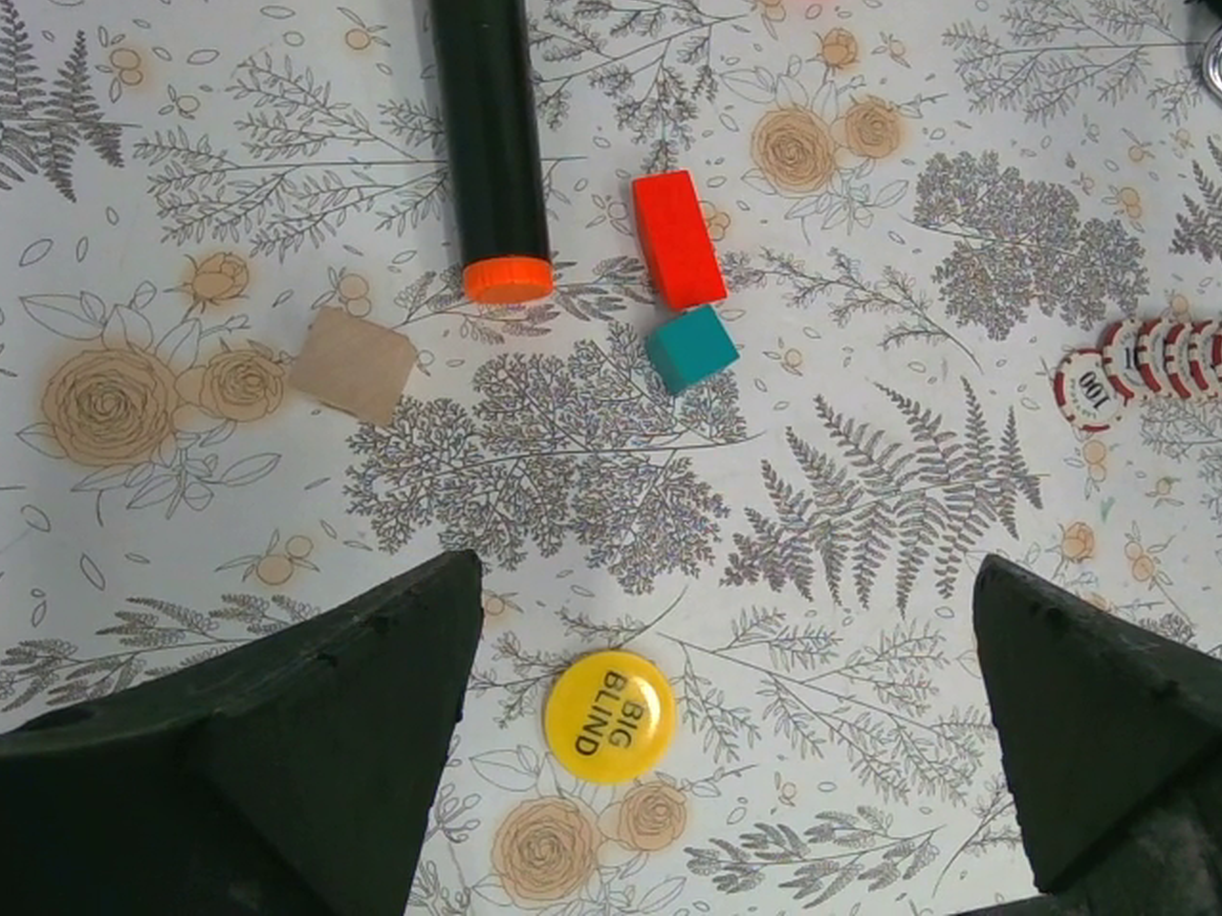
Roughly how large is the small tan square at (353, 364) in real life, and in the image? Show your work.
Actual size: about 3.1 cm
Edge pixels: (336, 406), (371, 323)
Size in pixels = sqrt((371 - 336)^2 + (406 - 323)^2) = 90 px
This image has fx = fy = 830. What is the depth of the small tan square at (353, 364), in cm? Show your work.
Distance from the camera = focal length * actual size / size in pixels = 830 * 3.1 / 90 = 28.6 cm
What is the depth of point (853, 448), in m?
0.357
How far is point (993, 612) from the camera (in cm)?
13.5
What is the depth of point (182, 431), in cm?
28.6
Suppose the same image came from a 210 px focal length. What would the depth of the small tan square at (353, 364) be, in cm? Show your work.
Distance from the camera = focal length * actual size / size in pixels = 210 * 3.1 / 90 = 7.2 cm
